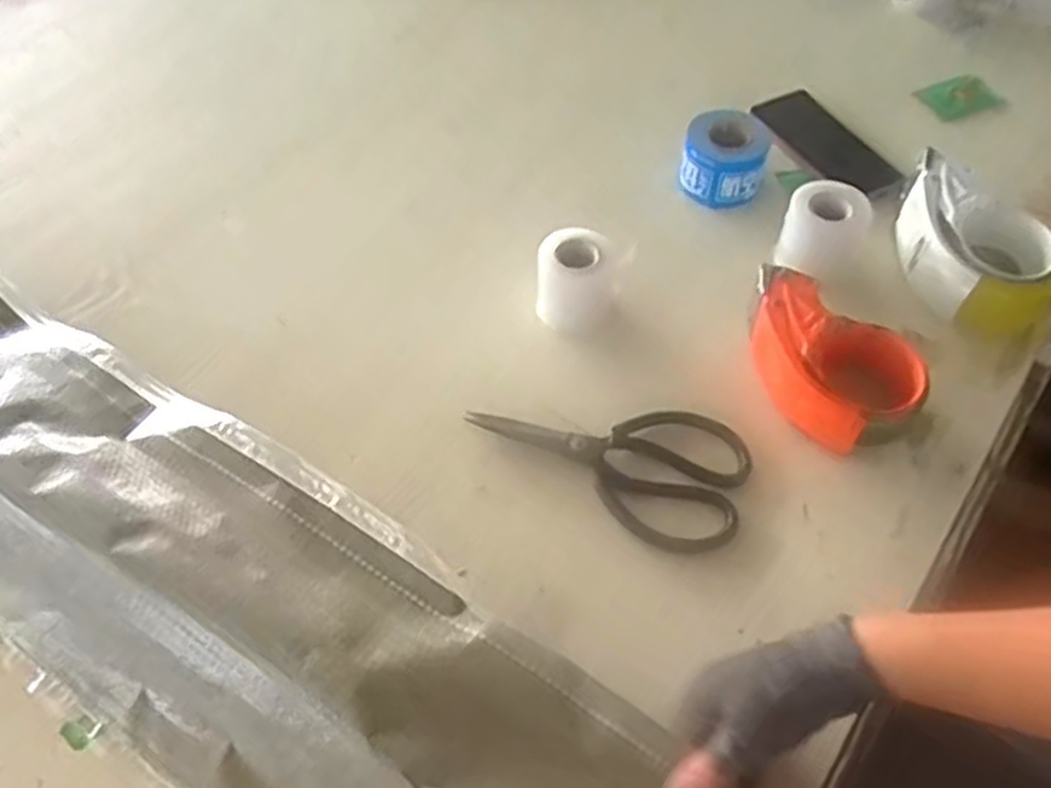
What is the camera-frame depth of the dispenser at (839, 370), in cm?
66.6
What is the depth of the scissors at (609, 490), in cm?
64.2
